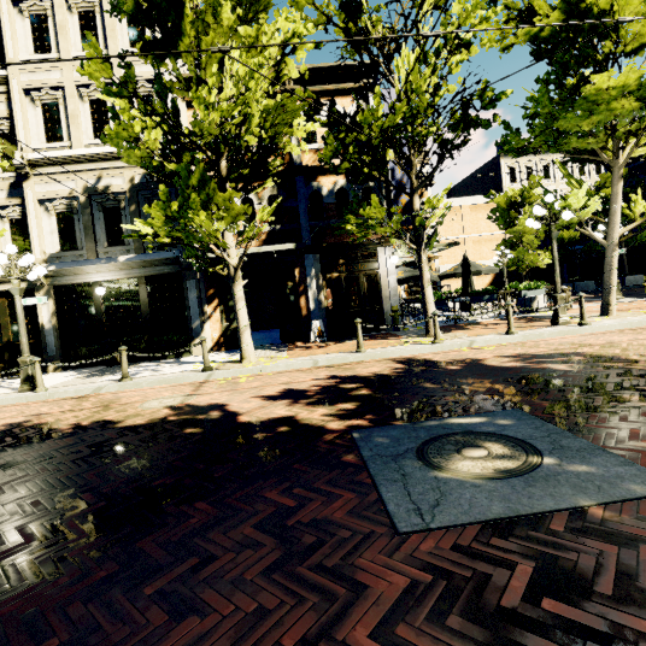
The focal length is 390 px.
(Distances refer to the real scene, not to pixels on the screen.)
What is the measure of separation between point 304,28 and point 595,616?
1073cm

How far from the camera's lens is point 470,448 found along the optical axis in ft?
12.3

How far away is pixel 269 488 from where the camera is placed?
11.2 ft

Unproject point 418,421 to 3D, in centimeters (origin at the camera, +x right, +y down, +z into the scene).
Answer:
(116, 119, 474)

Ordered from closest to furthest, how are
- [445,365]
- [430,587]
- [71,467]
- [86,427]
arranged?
1. [430,587]
2. [71,467]
3. [86,427]
4. [445,365]

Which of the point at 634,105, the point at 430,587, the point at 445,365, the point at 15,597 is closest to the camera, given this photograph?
the point at 430,587

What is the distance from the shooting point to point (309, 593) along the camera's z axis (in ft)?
7.06

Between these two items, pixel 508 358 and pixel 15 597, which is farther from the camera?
pixel 508 358

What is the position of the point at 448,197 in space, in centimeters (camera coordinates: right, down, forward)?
(1580, -1591, 4858)

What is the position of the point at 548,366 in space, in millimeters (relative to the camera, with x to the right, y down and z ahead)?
(3910, 755, 6806)

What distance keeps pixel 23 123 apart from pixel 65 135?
1328 mm

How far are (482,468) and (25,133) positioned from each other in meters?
16.7

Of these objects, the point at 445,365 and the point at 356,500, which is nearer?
the point at 356,500

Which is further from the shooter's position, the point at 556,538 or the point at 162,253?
the point at 162,253

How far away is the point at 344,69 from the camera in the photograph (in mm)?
13817

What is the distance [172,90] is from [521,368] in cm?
941

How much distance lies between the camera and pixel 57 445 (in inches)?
209

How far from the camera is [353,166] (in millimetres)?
11500

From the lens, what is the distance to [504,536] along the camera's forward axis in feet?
8.09

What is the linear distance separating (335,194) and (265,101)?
5.48 meters

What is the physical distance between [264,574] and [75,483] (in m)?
2.73

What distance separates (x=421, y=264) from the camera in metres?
11.3

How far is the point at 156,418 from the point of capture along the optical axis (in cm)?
617
